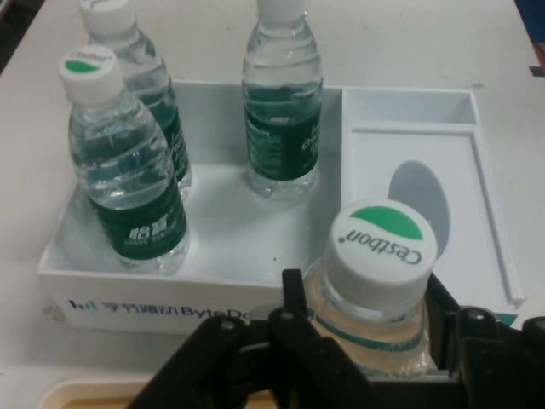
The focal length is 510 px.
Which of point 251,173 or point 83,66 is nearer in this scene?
point 83,66

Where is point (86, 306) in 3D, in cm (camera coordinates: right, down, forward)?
(-12.7, 7.0, 35.3)

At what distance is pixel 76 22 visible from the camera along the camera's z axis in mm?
638

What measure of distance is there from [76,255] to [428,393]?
1.021ft

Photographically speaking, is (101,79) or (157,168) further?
(157,168)

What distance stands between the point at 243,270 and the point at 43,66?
0.36 m

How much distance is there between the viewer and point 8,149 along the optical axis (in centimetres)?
50.4

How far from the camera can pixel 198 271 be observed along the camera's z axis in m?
0.41

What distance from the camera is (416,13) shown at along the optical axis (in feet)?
2.08

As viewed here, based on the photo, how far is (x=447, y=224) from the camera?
34.8 centimetres

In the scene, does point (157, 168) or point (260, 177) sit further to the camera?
point (260, 177)

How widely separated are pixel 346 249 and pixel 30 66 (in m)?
0.55

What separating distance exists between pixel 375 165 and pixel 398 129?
4.0cm

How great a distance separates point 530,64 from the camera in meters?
0.57

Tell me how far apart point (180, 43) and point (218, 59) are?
57mm

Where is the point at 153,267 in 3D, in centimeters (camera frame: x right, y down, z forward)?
(-9.0, 4.8, 38.8)

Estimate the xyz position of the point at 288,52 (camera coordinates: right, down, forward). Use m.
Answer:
(0.010, -0.102, 0.346)

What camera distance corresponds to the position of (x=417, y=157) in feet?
1.26

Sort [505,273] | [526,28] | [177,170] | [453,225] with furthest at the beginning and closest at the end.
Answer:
[526,28] → [177,170] → [453,225] → [505,273]

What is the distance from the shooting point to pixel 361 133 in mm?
400

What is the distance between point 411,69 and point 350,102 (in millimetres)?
170

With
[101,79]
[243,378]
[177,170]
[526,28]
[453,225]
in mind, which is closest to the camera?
[243,378]

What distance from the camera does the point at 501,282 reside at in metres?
0.32
